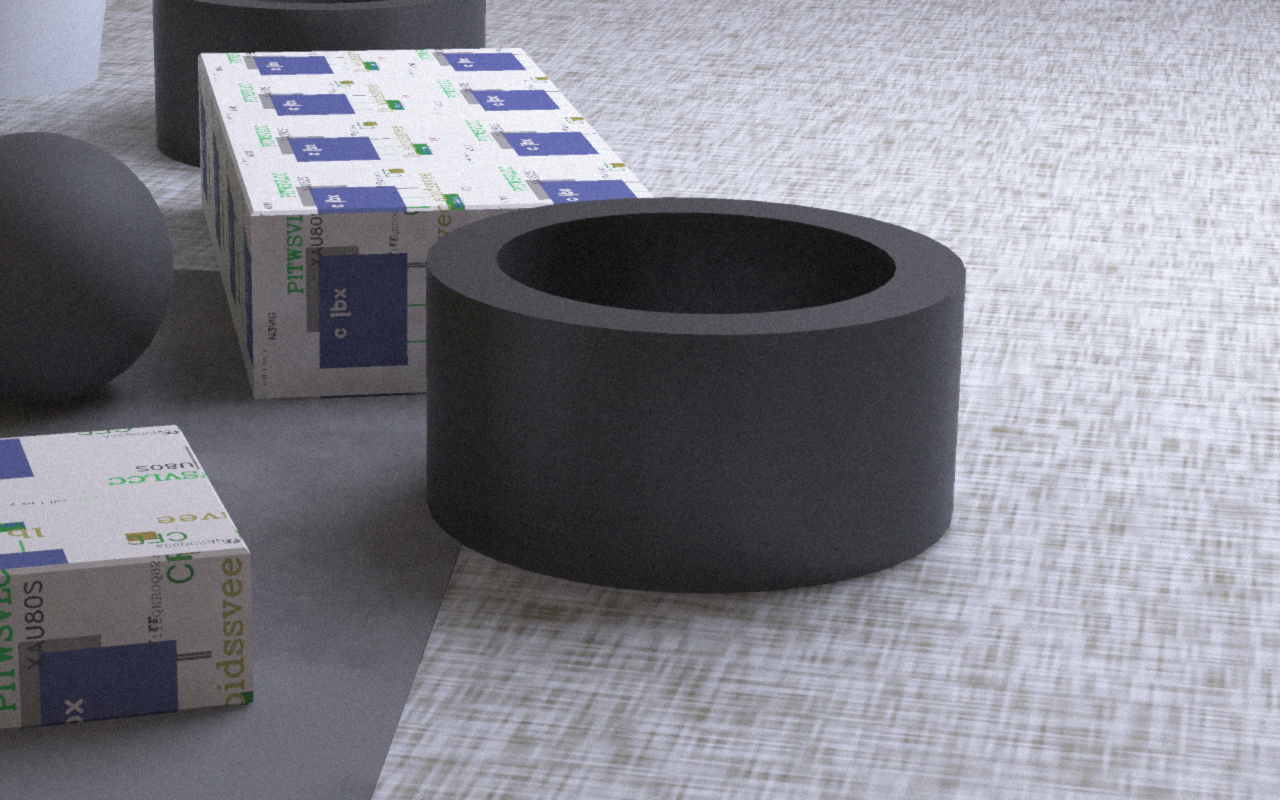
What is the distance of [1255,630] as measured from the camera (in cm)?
51.3

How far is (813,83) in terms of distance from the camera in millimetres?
974

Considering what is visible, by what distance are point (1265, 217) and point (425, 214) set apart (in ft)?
0.940

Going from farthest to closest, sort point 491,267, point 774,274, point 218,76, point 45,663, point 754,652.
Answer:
point 218,76
point 774,274
point 491,267
point 754,652
point 45,663

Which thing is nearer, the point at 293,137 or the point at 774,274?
the point at 774,274

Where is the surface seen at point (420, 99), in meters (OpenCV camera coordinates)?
(-0.054, -0.074, 0.727)

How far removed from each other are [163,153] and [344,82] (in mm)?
125

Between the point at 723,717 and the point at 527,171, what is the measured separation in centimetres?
21.2

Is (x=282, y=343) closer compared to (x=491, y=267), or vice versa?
(x=491, y=267)

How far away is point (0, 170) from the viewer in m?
0.596

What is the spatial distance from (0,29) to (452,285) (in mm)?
426

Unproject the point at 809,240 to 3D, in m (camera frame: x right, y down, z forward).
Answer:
(0.034, -0.032, 0.587)

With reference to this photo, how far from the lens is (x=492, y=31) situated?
1054 mm

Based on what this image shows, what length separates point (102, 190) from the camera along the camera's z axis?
1.969 ft

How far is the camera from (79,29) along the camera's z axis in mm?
934

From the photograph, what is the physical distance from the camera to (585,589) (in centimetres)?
52.5

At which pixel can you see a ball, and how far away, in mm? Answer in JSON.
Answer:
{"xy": [75, 267], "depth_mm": 592}

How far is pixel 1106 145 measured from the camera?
89.1 centimetres
